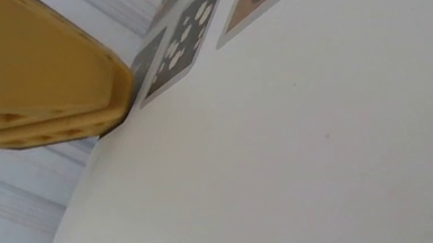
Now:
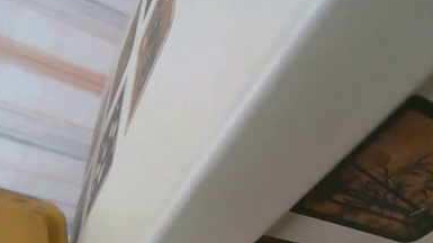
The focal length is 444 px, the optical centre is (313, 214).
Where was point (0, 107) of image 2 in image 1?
out of view
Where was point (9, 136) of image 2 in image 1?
out of view
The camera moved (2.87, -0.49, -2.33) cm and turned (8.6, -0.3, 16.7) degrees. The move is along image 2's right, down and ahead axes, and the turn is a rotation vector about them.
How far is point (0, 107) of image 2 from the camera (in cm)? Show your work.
In image 1: out of view, so can't triangulate
Depth by eye ≈ 63.1 cm
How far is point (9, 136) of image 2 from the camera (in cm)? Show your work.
In image 1: out of view, so can't triangulate
Depth by eye ≈ 63.9 cm
